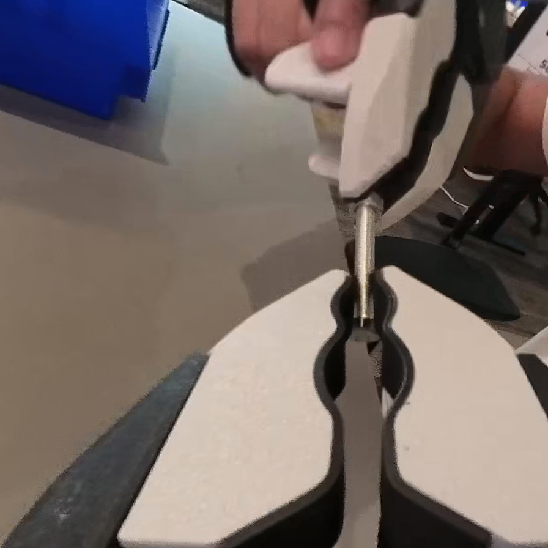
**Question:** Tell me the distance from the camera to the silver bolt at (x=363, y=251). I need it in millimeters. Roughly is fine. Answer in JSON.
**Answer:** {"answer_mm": 135}

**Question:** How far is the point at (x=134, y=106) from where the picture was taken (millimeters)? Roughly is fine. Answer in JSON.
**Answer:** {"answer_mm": 427}

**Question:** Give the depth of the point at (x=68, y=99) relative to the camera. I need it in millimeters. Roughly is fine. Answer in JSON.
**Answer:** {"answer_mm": 383}

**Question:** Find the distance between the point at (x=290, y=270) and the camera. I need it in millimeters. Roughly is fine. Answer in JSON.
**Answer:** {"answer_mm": 350}

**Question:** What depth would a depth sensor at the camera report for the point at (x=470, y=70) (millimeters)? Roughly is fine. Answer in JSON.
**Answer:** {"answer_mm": 200}

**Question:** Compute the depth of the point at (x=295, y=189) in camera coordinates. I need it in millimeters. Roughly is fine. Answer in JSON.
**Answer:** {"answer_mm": 434}

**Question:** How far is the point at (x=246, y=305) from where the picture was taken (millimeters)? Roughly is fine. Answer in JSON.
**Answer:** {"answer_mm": 308}

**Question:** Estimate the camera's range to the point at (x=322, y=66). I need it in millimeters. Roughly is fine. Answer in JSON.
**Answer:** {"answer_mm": 170}

